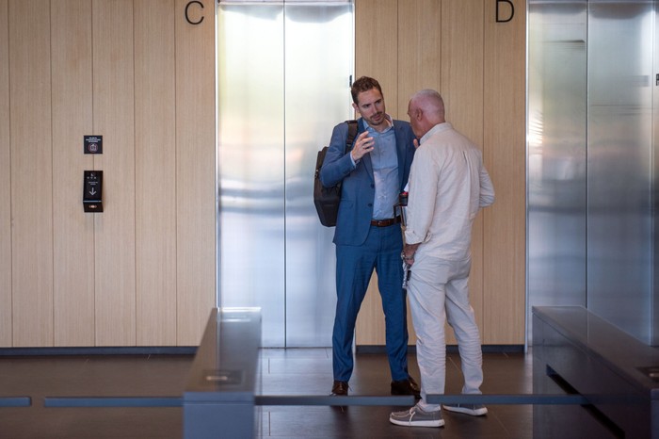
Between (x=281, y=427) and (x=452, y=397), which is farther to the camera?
(x=281, y=427)

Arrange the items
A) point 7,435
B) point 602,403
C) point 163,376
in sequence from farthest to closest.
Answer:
point 163,376 → point 7,435 → point 602,403

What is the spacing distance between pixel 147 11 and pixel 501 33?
258 centimetres

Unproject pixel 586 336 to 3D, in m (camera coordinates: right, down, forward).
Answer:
(0.82, 0.37, 2.91)

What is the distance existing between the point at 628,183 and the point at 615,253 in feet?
1.80

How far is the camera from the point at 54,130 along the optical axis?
6.59m

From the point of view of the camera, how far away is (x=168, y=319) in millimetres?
6711

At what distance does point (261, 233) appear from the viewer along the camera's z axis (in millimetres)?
6883

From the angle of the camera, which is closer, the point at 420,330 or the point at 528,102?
the point at 420,330

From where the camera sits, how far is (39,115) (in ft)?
21.6

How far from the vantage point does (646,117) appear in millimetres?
6973

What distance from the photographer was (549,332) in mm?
3283

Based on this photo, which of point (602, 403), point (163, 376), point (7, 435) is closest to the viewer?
point (602, 403)

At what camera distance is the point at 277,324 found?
6.89m

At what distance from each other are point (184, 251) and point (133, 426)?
2.01 meters

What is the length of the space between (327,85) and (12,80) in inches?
89.8

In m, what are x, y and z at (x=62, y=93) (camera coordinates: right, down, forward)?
(-1.93, -0.91, 6.59)

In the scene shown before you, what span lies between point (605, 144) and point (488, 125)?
0.96m

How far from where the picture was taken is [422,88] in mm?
6652

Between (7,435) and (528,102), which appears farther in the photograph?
(528,102)

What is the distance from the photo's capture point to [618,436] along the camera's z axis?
2590mm

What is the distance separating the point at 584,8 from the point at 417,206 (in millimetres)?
3020

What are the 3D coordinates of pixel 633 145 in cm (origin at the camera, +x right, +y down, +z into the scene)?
(232, -56, 697)
